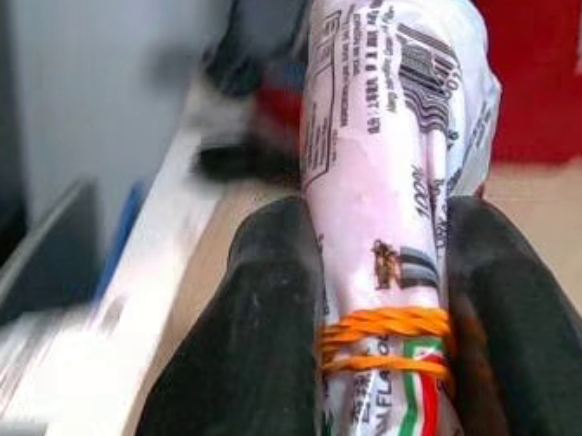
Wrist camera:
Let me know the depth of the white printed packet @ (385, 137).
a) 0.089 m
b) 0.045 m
a)
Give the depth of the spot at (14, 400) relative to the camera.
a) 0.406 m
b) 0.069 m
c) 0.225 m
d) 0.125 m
c)
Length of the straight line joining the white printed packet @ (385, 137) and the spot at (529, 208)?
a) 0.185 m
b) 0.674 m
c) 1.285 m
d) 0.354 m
d)
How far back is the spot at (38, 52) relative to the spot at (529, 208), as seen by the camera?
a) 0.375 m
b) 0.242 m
b)
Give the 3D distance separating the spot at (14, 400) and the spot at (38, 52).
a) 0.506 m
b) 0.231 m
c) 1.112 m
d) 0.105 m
a)
